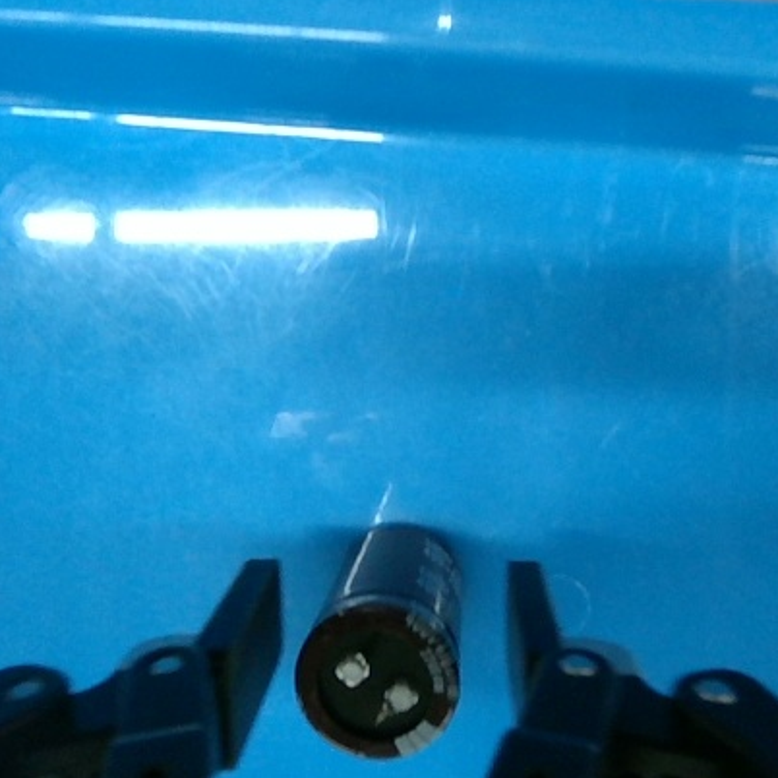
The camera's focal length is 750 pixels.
Relative to the hand, does the blue tray at (213, 268) fall on the left or right? Answer in JSON. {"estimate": "left"}
Find the gripper-frame vertical offset from the pointing axis to the blue tray at (213, 268). I need it in centimetres. Answer in JSON. Use signs: + is down. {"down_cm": -7.9}
From the tips of the fingers, how far is it to the capacitor at (378, 680)? I need it in centimetres. Answer in JSON. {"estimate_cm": 3.5}
Along the gripper's forward direction, how far do the fingertips have left to the blue tray at (213, 268)? I need it in centimetres. Answer in JSON. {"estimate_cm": 1.7}
